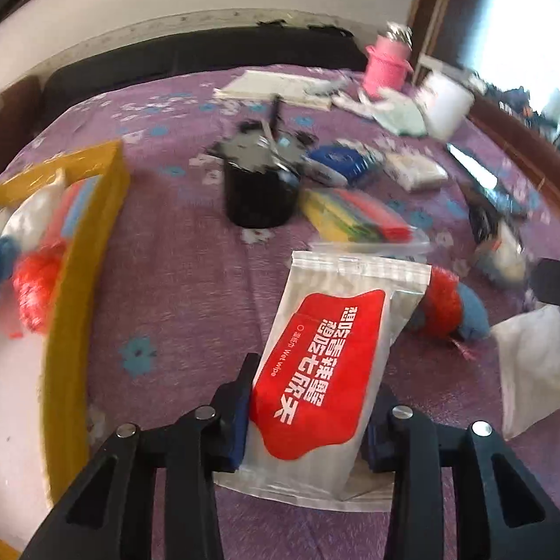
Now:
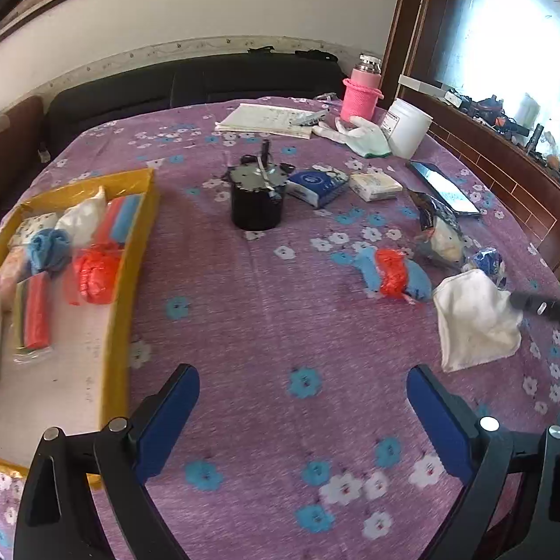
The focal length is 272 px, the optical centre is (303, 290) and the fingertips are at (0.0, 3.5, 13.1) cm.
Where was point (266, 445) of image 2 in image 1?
out of view
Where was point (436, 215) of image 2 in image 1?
[500, 219]
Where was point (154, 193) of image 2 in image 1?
[121, 173]
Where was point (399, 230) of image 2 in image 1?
[449, 233]
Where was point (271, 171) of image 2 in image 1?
[283, 142]
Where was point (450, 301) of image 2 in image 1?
[517, 347]
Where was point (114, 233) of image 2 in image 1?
[64, 231]
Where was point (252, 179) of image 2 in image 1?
[254, 153]
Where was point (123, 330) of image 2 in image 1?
[67, 383]
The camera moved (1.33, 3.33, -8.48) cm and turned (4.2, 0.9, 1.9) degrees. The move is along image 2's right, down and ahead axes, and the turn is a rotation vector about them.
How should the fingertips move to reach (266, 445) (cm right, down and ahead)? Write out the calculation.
Same point in image 1: out of view, so can't triangulate
Depth ≈ 15.1 cm
Right of the camera ≈ -2.3 cm
Down from the camera ≈ 9.8 cm
From the fingertips = (right, down, depth) − fingertips = (-2.3, 9.8, 15.1) − (0.0, 3.5, 13.1) = (-2.3, 6.3, 2.0) cm
Between the fingers? no
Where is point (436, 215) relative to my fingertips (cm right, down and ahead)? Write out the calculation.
Same point in image 1: (500, 219)
Lens distortion: too large to triangulate
Depth ≈ 27.1 cm
Right of the camera ≈ 14.9 cm
Down from the camera ≈ -8.5 cm
From the fingertips = (right, down, depth) − fingertips = (14.9, -8.5, 27.1) − (0.0, 3.5, 13.1) = (14.9, -12.0, 14.0) cm
Between the fingers? no
